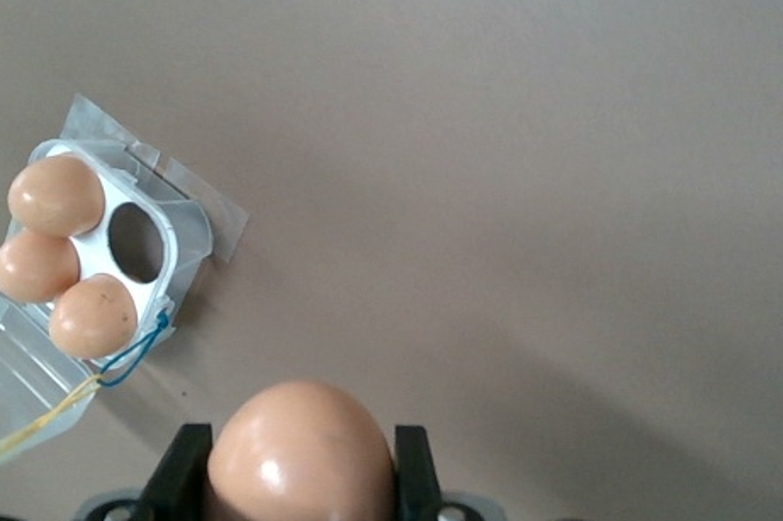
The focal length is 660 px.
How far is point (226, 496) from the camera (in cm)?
13.5
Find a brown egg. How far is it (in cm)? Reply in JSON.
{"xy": [56, 196], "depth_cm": 32.0}
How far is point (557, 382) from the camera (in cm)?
28.0
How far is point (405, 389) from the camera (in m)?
0.313
